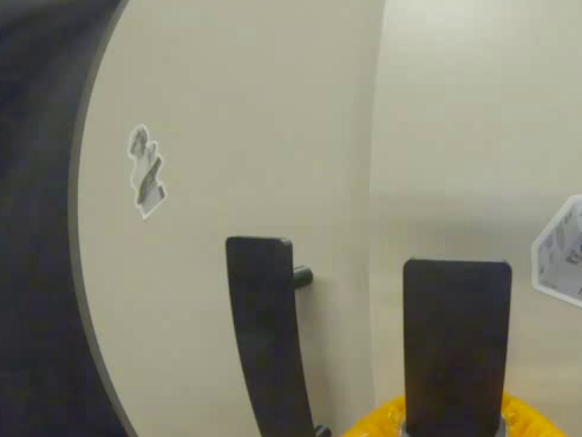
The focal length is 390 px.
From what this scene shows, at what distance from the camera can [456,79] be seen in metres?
0.130

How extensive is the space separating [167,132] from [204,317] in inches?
4.91

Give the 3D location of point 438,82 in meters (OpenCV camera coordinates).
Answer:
(0.053, -0.063, 0.133)

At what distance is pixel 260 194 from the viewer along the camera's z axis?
188 millimetres

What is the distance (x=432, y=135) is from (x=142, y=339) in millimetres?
247

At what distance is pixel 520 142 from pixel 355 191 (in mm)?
71

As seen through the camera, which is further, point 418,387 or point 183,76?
point 183,76

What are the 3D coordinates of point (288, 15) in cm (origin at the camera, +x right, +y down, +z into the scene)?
(-1.4, -12.3, 18.1)

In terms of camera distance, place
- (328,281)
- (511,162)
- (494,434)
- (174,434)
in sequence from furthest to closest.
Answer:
(174,434), (328,281), (511,162), (494,434)

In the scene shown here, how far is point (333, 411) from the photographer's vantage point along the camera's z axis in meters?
0.174

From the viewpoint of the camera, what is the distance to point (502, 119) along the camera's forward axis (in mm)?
121

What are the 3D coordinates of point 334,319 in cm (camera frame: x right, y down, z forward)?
(1.8, 5.2, 16.7)

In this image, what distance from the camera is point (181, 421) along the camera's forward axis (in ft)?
0.815

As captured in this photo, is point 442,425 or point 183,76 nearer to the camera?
point 442,425

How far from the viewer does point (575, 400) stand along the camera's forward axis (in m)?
0.105

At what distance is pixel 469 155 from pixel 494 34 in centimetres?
6.1

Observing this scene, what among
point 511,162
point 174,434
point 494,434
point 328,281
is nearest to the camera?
point 494,434

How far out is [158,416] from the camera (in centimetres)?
26.3

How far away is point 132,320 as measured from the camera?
26.1 cm

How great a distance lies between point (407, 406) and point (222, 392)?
6.10 inches

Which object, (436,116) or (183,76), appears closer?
(436,116)

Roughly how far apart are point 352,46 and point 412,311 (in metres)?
0.134

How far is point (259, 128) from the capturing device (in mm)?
188
